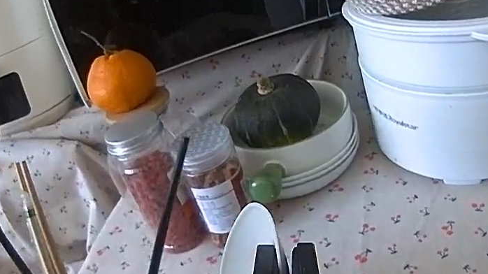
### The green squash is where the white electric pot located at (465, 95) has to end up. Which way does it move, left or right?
Left

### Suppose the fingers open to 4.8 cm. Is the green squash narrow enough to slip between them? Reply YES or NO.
NO

